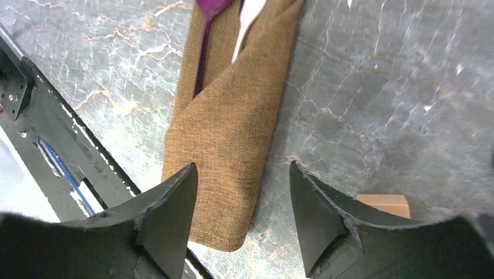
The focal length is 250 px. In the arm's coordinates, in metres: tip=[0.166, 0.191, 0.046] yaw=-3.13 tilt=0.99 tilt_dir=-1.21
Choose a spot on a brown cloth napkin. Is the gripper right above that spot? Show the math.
Brown cloth napkin: pixel (220, 131)
Going straight down, the gripper lands at: (257, 166)
Error right in the image ≈ -0.023 m
Error up in the image ≈ 0.023 m
Image right, in the arm's axes = (cos(yaw), sin(yaw)) = (cos(-3.13), sin(-3.13)) = (-1.000, -0.012)
Image up, in the arm's axes = (-sin(yaw), cos(yaw)) = (0.012, -1.000)
Move = error right × image right + error up × image up = -0.023 × (-1.000, -0.012) + 0.023 × (0.012, -1.000) = (0.023, -0.023) m
New position = tip + move = (0.166, 0.191) + (0.023, -0.023) = (0.189, 0.168) m
Distance to move = √(0.023² + (-0.023)²) = 0.033 m
Lined up (within 0.02 m)? 0.033 ≥ 0.02, so no
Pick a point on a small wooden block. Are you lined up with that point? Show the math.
Small wooden block: pixel (391, 203)
Going straight down, the gripper lands at: (257, 166)
Error right in the image ≈ 0.078 m
Error up in the image ≈ -0.016 m
Image right, in the arm's axes = (cos(yaw), sin(yaw)) = (cos(-3.13), sin(-3.13)) = (-1.000, -0.012)
Image up, in the arm's axes = (-sin(yaw), cos(yaw)) = (0.012, -1.000)
Move = error right × image right + error up × image up = 0.078 × (-1.000, -0.012) + (-0.016) × (0.012, -1.000) = (-0.078, 0.015) m
New position = tip + move = (0.166, 0.191) + (-0.078, 0.015) = (0.088, 0.206) m
Distance to move = √((-0.078)² + 0.015²) = 0.079 m
Lined up (within 0.02 m)? 0.079 ≥ 0.02, so no
